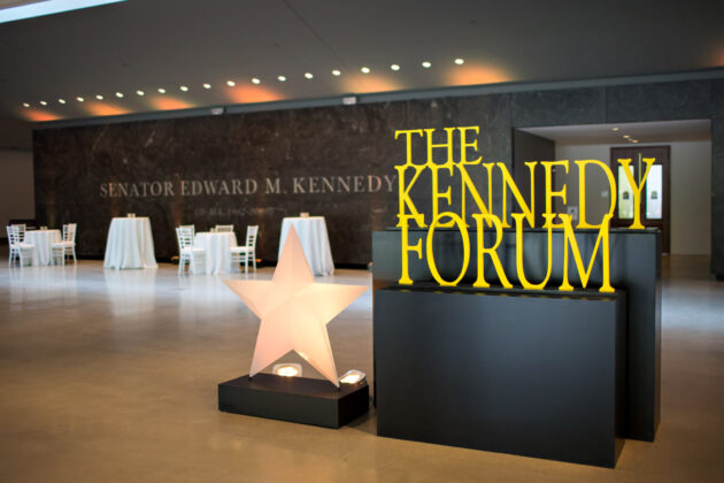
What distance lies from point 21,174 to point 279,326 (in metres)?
21.2

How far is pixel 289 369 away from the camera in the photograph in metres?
4.02

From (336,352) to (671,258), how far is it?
34.8 ft

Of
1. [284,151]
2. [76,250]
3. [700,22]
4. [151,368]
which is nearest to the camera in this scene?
[151,368]

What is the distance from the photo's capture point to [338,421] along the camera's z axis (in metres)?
3.50

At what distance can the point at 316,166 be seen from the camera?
504 inches

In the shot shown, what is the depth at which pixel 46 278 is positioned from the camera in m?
11.2

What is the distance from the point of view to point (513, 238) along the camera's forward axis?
340 cm

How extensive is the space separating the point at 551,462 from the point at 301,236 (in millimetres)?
8307

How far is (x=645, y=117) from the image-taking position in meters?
10.5

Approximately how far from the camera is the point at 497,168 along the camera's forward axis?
11.1 metres

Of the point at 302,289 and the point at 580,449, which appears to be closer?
the point at 580,449

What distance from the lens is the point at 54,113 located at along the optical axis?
49.3 ft

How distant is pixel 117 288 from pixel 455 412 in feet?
25.2

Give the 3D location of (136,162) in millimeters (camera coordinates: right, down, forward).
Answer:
(-4884, -1703, 14562)

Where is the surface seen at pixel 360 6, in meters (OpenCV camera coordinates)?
(-0.02, -3.17, 9.08)

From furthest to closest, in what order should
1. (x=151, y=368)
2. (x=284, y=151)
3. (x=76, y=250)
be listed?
(x=76, y=250) → (x=284, y=151) → (x=151, y=368)

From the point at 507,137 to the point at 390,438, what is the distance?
867cm

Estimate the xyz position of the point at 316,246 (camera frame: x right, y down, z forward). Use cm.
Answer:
(-75, 9, 1120)

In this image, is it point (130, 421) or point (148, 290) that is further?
point (148, 290)

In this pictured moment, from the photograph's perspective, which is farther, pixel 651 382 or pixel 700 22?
pixel 700 22

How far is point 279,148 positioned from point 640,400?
34.6 ft

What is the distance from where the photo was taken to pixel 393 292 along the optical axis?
129 inches
